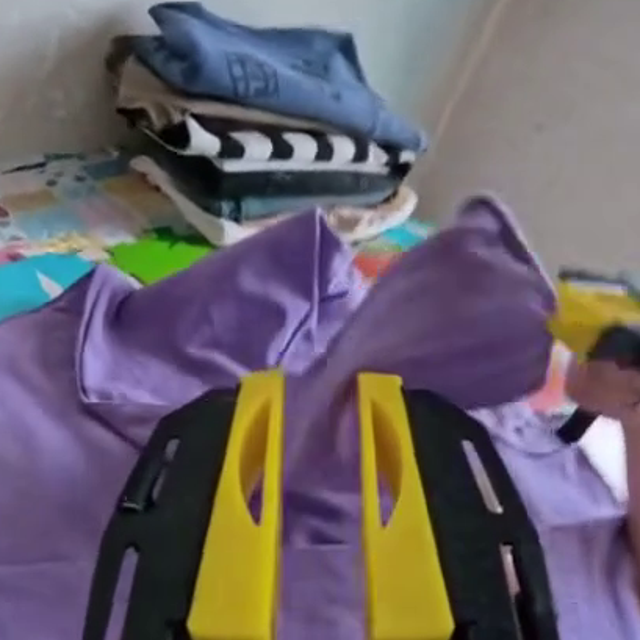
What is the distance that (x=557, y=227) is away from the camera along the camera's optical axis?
1.737 m

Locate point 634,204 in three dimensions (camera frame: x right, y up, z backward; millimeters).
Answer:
(1282, 508, -1520)

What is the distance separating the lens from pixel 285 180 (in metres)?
0.656

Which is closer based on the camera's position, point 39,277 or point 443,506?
point 443,506

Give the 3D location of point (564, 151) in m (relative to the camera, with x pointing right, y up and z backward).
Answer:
(1.023, 0.741, -1.648)

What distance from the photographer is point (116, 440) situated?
0.981 ft

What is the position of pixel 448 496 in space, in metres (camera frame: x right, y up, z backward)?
(0.025, -0.034, -0.079)

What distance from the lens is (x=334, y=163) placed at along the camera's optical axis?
2.244 feet

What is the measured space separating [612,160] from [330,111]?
1.530 meters

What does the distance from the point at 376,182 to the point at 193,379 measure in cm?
55.9

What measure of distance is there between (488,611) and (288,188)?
671 millimetres

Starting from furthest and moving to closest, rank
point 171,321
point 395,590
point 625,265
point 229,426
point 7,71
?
1. point 625,265
2. point 7,71
3. point 171,321
4. point 229,426
5. point 395,590

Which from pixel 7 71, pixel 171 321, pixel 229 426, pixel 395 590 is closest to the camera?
pixel 395 590

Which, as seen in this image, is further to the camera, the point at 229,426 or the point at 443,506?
the point at 229,426

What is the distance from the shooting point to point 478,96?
5.907ft

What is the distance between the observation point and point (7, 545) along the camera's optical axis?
20.5 cm

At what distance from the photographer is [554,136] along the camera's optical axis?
1.656 m

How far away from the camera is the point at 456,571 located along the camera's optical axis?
65mm

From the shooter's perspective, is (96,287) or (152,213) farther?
(152,213)

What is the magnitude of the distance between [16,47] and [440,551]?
2.896 feet

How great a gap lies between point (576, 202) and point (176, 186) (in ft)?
5.449

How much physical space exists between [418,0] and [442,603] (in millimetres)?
1659

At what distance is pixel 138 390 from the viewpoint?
0.343 m
